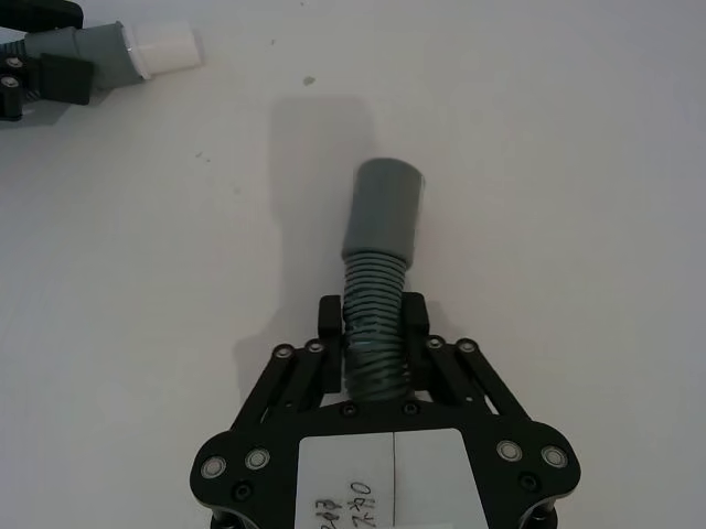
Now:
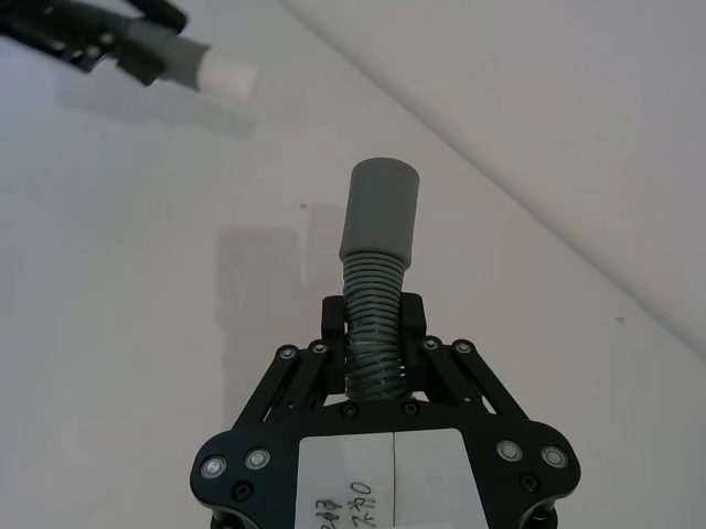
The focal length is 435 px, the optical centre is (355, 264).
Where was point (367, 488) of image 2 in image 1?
moved
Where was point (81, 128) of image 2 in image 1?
out of view
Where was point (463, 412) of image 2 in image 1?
on the gripper
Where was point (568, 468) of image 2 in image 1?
on the gripper
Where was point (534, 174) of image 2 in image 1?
out of view
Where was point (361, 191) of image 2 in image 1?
moved
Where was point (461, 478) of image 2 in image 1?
moved
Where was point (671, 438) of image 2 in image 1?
out of view
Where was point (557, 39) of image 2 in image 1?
out of view
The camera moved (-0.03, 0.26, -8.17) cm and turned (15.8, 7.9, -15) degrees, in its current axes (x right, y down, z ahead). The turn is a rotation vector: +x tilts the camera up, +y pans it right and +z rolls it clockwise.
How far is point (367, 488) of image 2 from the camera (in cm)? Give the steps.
In image 1: it moved, so can't triangulate
Depth by eye ≈ 9.8 cm
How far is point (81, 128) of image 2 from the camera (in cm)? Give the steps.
In image 1: out of view, so can't triangulate
Depth by eye ≈ 27.8 cm
